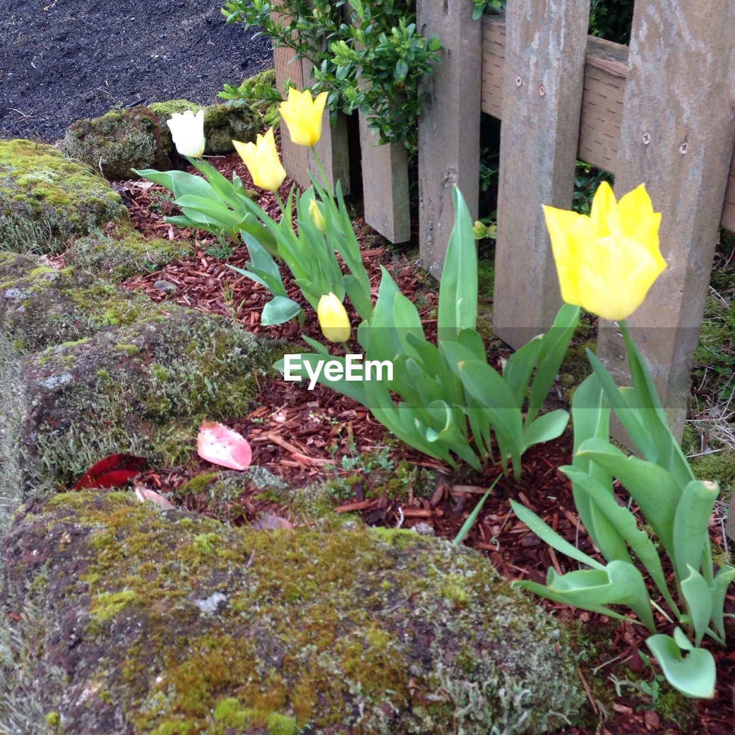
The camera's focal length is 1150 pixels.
**Question:** Ignore everything else; how wide is the yellow tulip located at x=607, y=252 in inches?
**Answer:** 2.6 inches.

**Question:** what is distance between the yellow tulip located at x=607, y=252 and the green tulip leaf located at x=640, y=485
In inches, please.
**Answer:** 6.5 inches.

**Question:** How far off is the yellow tulip located at x=607, y=252 from whoever took this picture in inches?
**Answer:** 25.4 inches.

**Question:** What's the depth of the green tulip leaf located at x=640, y=485 in this frame in inches?
**Answer:** 28.6 inches.

